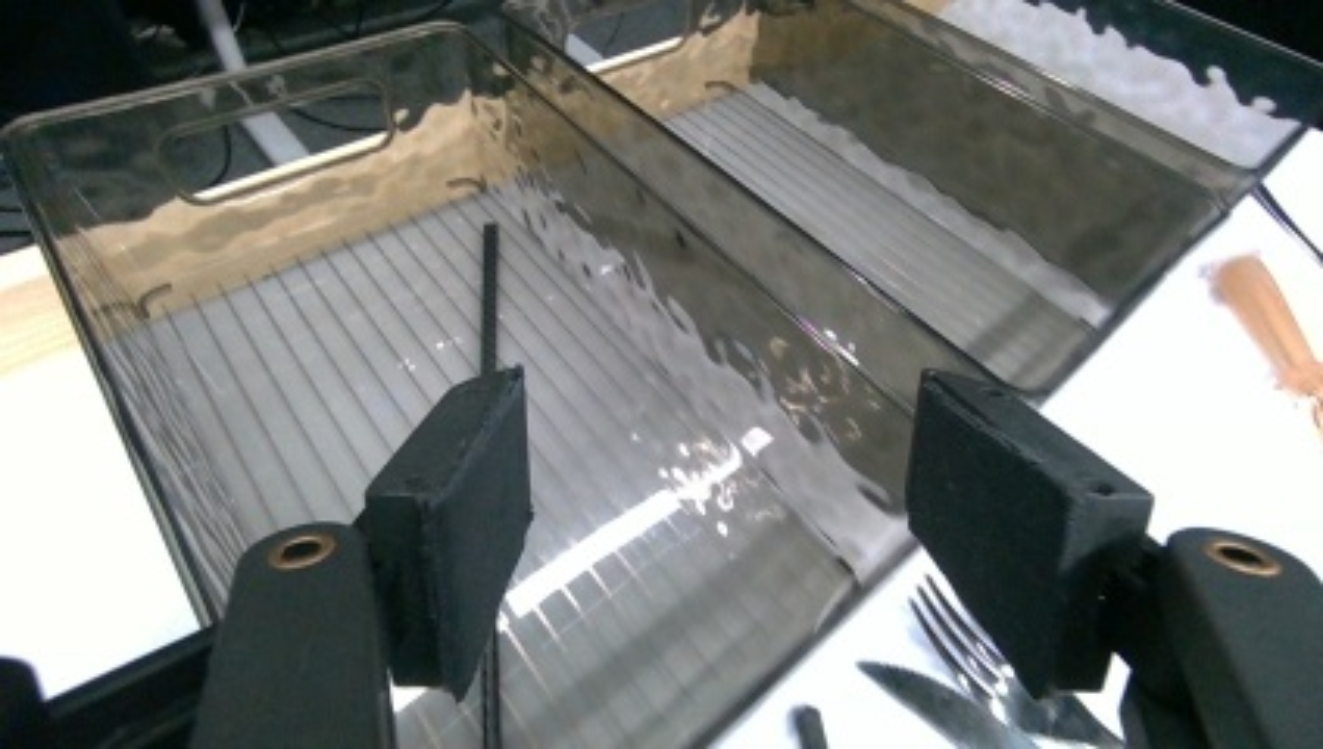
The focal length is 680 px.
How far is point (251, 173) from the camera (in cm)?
26.2
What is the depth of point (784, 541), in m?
0.230
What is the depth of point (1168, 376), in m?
0.299
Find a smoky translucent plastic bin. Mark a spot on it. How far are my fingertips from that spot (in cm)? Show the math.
Where the fingertips would meet: pixel (719, 419), depth ≈ 11.4 cm
Smoky translucent plastic bin: pixel (1003, 198), depth ≈ 32.9 cm
Forward = object depth − fingertip depth = 32.9 − 11.4 = 21.5 cm
Right of the fingertips ≈ 15.7 cm
Down from the fingertips ≈ -9.3 cm
Distance = √(forward² + right² + down²) = √(21.5² + 15.7² + (-9.3)²) = 28.2 cm
